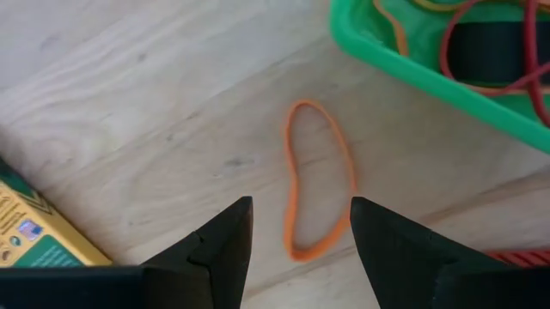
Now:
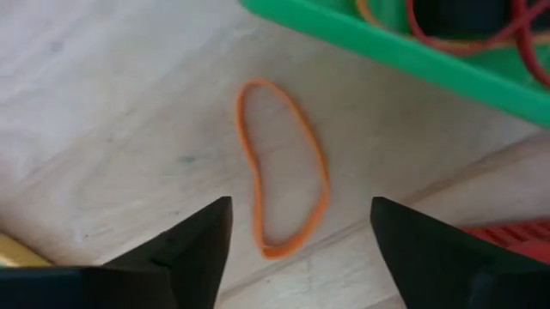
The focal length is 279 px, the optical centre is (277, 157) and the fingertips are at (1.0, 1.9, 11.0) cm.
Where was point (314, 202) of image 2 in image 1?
[341, 212]
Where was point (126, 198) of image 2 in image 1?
[174, 192]
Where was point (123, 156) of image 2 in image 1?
[178, 154]
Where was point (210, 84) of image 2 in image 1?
[265, 100]
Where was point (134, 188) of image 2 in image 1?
[182, 184]
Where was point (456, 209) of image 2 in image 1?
[468, 233]
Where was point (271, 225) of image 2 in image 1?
[300, 230]
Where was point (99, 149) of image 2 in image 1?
[158, 146]
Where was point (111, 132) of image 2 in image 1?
[171, 132]
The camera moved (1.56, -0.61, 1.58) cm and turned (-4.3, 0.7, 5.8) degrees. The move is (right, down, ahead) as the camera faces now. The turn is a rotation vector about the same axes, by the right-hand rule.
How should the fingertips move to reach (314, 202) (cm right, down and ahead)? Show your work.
In image 1: (341, 212)
Lens distortion: small
Without the rotation = (341, 212) rotated by (4.3, -0.7, -5.8) degrees = (341, 184)
Parallax in x = 341 - 314 = 27 px
Pixels from centre = 341 - 277 = 64 px
Depth = (focal length · move right - pixels from centre · move ahead) / parallax = (279 · 1.56 - 64 · 1.58) / 27 = (435.24 - 101.12) / 27 = 334.12 / 27 = 12.4 cm
Right of the camera = (x - centre x) · depth / focal length = (314 - 277) · 12.4 / 279 = 1.6 cm
Down from the camera = (y - centre y) · depth / focal length = (202 - 157) · 12.4 / 279 = 2.0 cm
From the fingertips = (right, down, depth) - fingertips = (1.6, 2.0, 12.4) - (1.0, 1.9, 11.0) = (0.6, 0.1, 1.4) cm
Between the fingers? maybe
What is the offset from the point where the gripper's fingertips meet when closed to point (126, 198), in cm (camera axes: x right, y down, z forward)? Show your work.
In image 1: (174, 192)
Lens distortion: small
Without the rotation = (174, 192) rotated by (4.3, -0.7, -5.8) degrees = (174, 181)
Parallax in x = 174 - 126 = 48 px
Pixels from centre = 174 - 277 = -103 px
Depth = (focal length · move right - pixels from centre · move ahead) / parallax = (279 · 1.56 - (-103) · 1.58) / 48 = (435.24 - (-162.74)) / 48 = 597.98 / 48 = 12.5 cm
Right of the camera = (x - centre x) · depth / focal length = (126 - 277) · 12.5 / 279 = -6.8 cm
Down from the camera = (y - centre y) · depth / focal length = (198 - 157) · 12.5 / 279 = 1.8 cm
From the fingertips = (right, down, depth) - fingertips = (-6.8, 1.8, 12.5) - (1.0, 1.9, 11.0) = (-7.8, -0.1, 1.5) cm
Between the fingers? no
